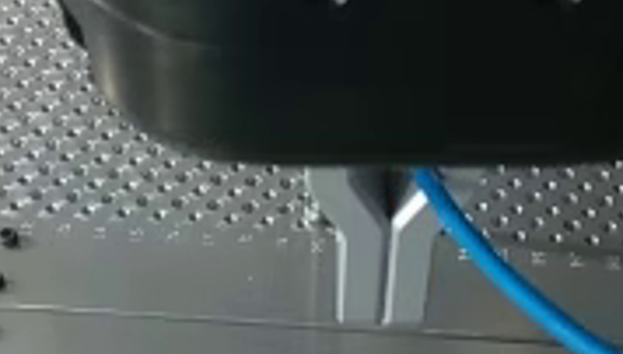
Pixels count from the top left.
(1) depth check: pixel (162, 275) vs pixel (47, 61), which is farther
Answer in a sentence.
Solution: That would be pixel (47, 61).
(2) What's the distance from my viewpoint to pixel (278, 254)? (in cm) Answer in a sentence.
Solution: Pixel (278, 254) sits about 57.1 centimeters away.
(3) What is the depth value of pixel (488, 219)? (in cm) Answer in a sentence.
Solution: The camera is 59.2 centimeters from pixel (488, 219).
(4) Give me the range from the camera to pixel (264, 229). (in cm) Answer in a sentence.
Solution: The camera is 58.3 centimeters from pixel (264, 229).
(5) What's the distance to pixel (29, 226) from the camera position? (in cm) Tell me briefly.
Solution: 58.1 centimeters, roughly.
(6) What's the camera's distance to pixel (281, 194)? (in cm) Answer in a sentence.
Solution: It's roughly 60.2 centimeters from the lens.
